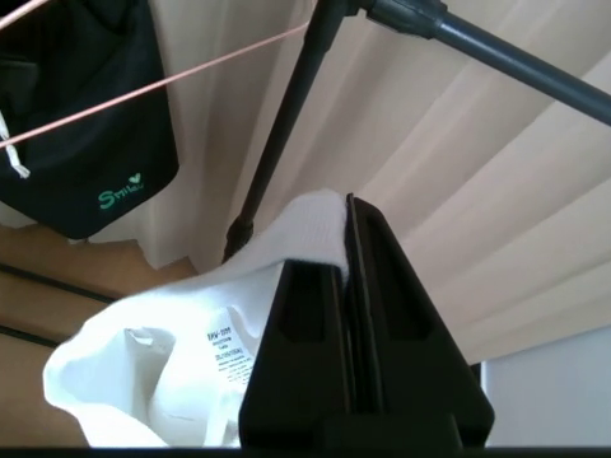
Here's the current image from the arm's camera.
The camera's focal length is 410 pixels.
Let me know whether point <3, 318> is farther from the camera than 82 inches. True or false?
false
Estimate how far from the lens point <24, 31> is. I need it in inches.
19.1 inches
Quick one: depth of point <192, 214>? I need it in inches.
45.5 inches
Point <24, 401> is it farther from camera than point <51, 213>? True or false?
true
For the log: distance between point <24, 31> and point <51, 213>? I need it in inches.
14.3 inches
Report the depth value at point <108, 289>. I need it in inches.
47.9 inches
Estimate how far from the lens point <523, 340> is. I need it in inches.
45.2 inches
